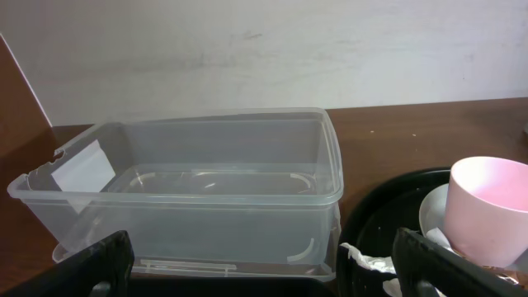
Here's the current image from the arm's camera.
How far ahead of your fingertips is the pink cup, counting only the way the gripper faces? Approximately 0.101 m.
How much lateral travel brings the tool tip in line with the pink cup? 0.181 m to the right.
